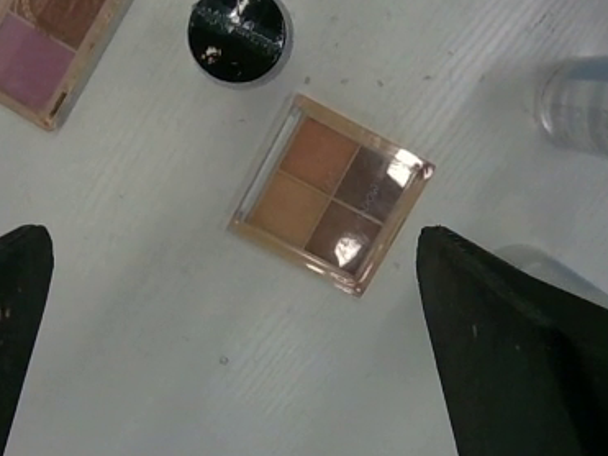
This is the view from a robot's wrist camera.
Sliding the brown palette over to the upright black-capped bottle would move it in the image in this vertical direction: up.
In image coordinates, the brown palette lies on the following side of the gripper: right.
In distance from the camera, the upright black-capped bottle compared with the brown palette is closer.
